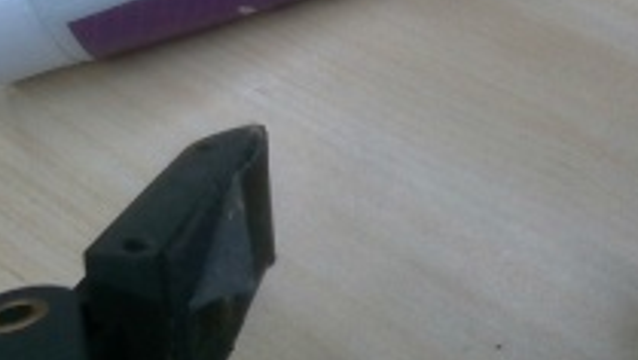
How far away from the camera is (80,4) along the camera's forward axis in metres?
0.140

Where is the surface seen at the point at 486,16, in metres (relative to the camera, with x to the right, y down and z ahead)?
(0.039, -0.038, 0.148)

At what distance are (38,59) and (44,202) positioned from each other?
0.098 ft

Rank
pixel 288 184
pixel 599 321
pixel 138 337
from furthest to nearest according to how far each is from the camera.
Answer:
pixel 288 184 > pixel 599 321 > pixel 138 337

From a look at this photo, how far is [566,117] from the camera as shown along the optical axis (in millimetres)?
134

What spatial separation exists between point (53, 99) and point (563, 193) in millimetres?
114

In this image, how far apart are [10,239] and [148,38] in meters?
0.049

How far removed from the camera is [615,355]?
4.47 inches

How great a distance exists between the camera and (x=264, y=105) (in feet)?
0.488

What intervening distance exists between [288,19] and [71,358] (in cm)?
11.1

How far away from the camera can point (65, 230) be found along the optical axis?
0.473 feet

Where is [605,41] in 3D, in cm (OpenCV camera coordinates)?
(6.5, -3.1, 14.0)

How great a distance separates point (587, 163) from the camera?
12.9cm

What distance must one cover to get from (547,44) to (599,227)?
0.145 ft

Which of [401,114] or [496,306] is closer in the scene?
[496,306]

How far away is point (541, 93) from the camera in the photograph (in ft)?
0.451

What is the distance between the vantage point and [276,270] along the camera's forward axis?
0.132m

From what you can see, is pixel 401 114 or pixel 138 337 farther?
pixel 401 114

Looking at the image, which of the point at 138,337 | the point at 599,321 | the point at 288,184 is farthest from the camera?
the point at 288,184

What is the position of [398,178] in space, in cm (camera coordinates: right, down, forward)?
(1.7, 0.0, 13.5)

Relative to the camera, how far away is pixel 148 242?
0.223 feet

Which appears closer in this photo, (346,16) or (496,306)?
(496,306)
